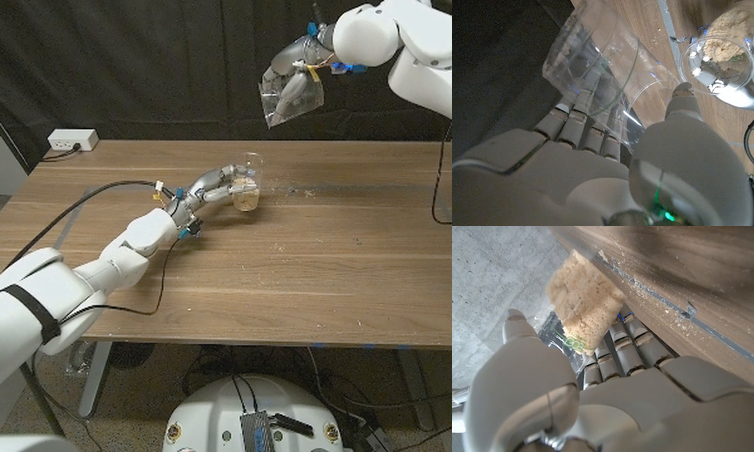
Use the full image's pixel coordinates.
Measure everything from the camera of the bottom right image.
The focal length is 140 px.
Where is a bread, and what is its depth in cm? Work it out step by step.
Position in the image: (581, 305)
Edges: (563, 325), (603, 275)
Span in the image = √((603 - 563)² + (325 - 275)²) = 64 px
Actual span ≈ 5.1 cm
Depth = focal length · actual span / span in the image = 140 · 5.1 / 64 = 11.2 cm
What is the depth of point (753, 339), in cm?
13.0
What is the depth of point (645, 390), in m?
0.059
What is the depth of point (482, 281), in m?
0.733
